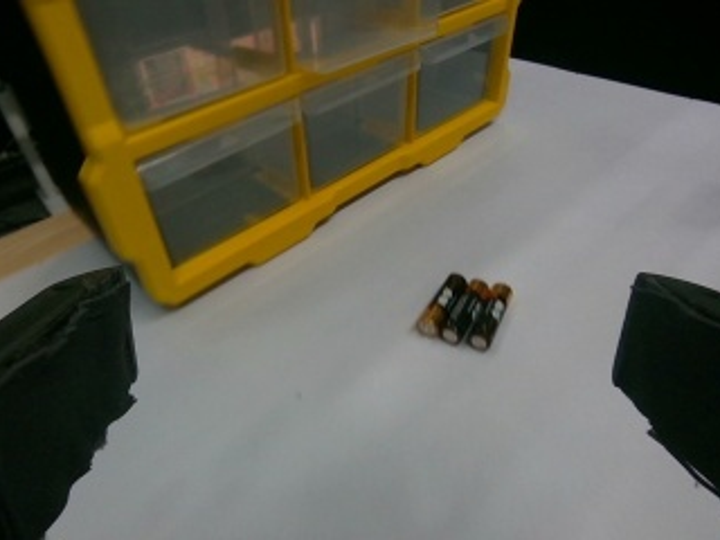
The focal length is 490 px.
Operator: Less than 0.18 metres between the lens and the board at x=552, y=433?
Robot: no
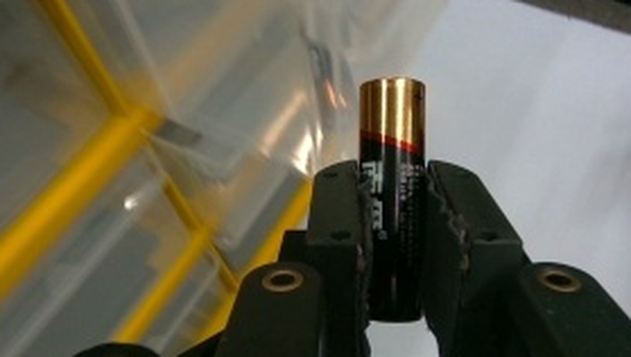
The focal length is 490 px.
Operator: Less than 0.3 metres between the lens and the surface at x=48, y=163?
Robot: yes
